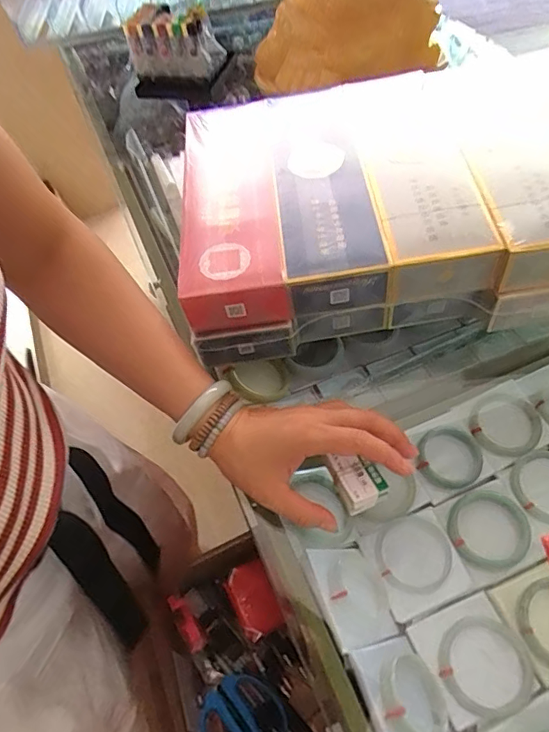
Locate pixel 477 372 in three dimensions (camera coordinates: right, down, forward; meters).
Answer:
(0.228, 0.008, 0.560)

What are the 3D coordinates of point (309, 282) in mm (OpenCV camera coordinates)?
(29, -68, 407)

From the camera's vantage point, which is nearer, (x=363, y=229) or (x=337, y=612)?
(x=337, y=612)

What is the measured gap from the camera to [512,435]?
0.509 m

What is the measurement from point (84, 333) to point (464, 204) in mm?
337

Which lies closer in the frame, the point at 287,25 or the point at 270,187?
the point at 270,187

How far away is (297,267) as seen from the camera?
413 mm

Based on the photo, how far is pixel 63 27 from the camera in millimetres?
1000

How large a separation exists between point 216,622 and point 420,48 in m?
0.809

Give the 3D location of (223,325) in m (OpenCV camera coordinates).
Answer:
(-0.045, -0.036, 0.443)

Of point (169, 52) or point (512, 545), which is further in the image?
point (169, 52)

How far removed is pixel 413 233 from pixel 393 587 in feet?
1.008

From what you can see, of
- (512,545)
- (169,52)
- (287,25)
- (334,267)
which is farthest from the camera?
(169,52)

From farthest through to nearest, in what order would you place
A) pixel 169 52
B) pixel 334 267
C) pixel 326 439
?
pixel 169 52 > pixel 334 267 > pixel 326 439

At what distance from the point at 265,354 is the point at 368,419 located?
5.13 inches

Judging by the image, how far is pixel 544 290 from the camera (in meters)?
0.428

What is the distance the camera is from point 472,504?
1.526ft

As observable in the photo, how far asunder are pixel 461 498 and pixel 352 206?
29.1 centimetres

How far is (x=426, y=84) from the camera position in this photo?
1.807 ft

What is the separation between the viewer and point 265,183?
0.474 metres

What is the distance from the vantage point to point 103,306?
386mm

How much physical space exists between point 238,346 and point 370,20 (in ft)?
1.463

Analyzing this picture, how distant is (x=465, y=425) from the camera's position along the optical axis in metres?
0.516
